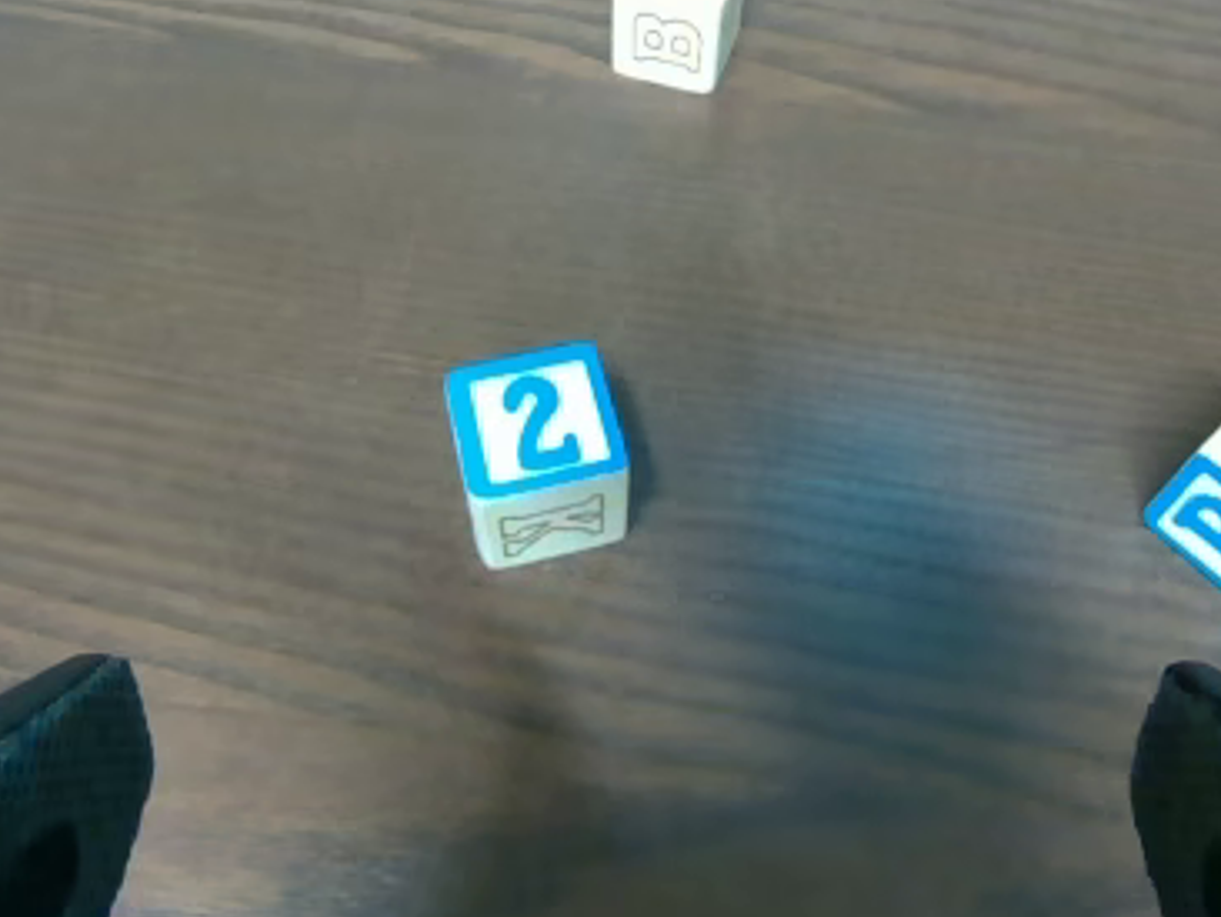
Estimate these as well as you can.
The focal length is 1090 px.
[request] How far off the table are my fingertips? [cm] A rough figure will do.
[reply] 11 cm
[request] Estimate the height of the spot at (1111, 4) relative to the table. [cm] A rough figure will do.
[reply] 0 cm
